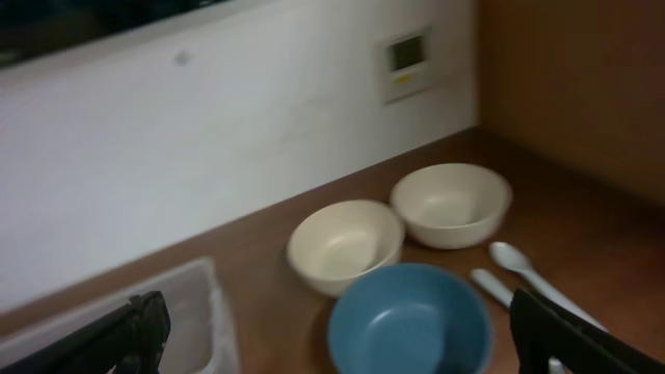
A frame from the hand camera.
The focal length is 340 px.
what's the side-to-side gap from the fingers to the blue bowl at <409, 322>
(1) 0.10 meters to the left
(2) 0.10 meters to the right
(2) 0.10 meters to the right
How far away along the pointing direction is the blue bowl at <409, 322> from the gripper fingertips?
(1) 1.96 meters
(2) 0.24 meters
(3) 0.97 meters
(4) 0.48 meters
(2) 0.24 meters
